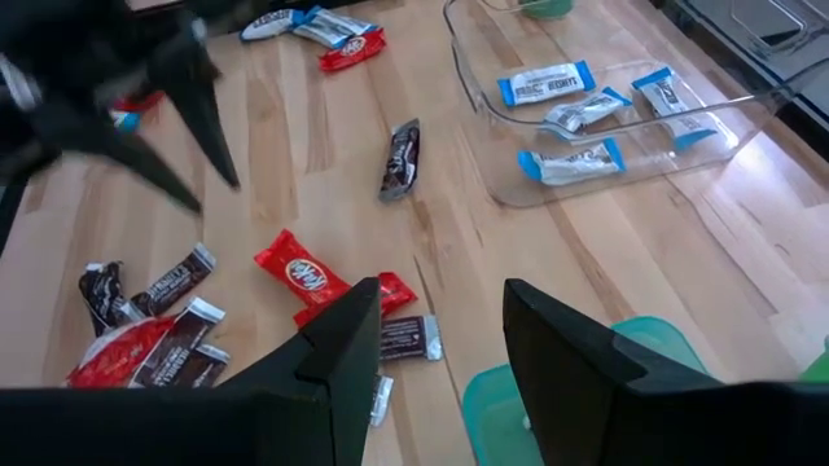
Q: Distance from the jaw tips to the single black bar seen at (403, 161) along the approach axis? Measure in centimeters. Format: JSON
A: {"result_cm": 27.9}
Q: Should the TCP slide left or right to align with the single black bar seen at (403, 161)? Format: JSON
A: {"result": "left"}
